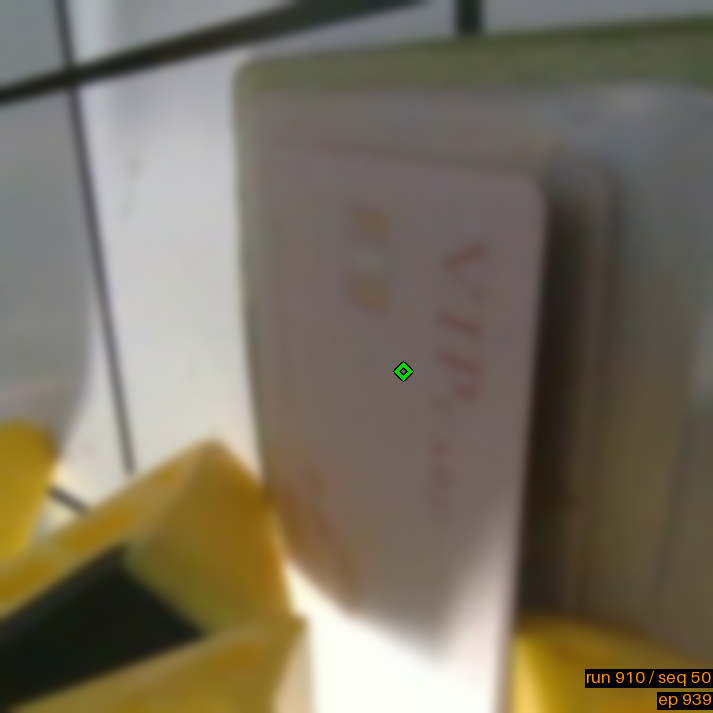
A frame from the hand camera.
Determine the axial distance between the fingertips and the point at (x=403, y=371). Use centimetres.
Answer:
1.5
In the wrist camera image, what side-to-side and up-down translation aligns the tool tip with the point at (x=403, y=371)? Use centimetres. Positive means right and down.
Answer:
+0.0, -2.9
